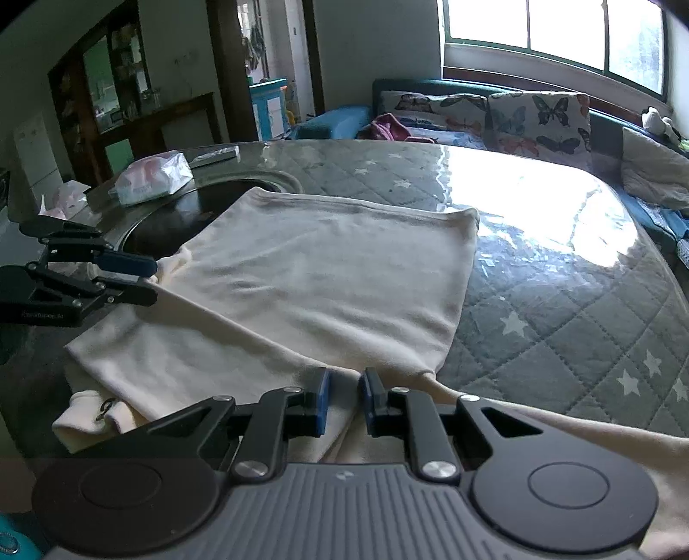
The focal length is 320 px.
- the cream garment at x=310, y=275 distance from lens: 25.3 centimeters
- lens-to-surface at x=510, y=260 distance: 25.7 centimeters
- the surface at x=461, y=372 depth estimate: 18.1 centimeters
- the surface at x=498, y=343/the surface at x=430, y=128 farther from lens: the surface at x=430, y=128
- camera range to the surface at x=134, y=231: 38.9 centimeters
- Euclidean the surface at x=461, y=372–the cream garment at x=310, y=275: 13.7 centimeters
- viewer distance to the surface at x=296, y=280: 25.0 centimeters
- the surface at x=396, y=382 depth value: 14.8 centimeters
